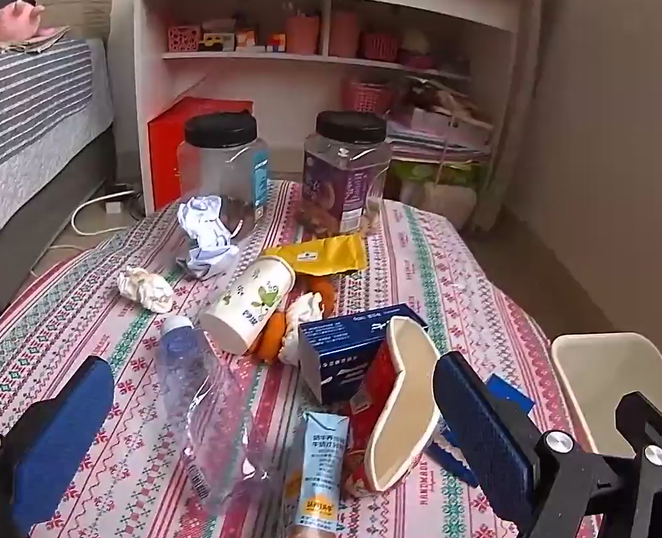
Q1. How far back from the lens is the point at x=478, y=59, in mm? Digits only.
A1. 1068

Q2. Please tell me the depth of the point at x=319, y=57 as seen from the camera. [mm] Digits only.
A2. 1063

Q3. Of the point at x=389, y=178 and the point at x=111, y=254, which is a longer way from the camera?
A3. point at x=389, y=178

Q4. At what distance from the camera does the point at x=262, y=5 appear, in mm? Digits only.
A4. 1033

Q5. camera to the point at x=388, y=99 distance pls
[mm] Digits only.
A5. 1153

